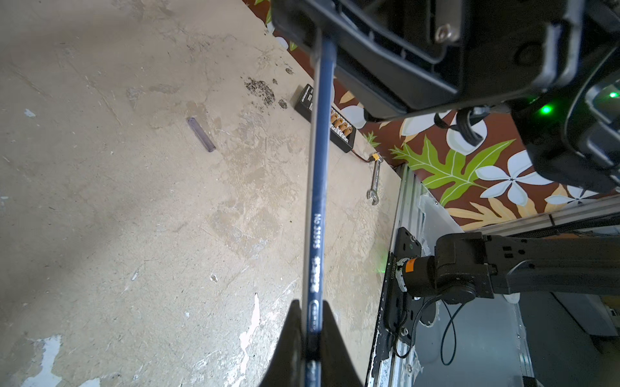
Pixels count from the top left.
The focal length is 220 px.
point (147, 259) camera depth:
21.3 cm.
point (216, 272) camera depth:
24.4 cm.
point (536, 157) camera depth:
15.8 cm.
point (504, 98) camera depth:
8.7 cm.
point (281, 67) camera depth:
44.6 cm.
point (235, 254) camera depth:
26.2 cm.
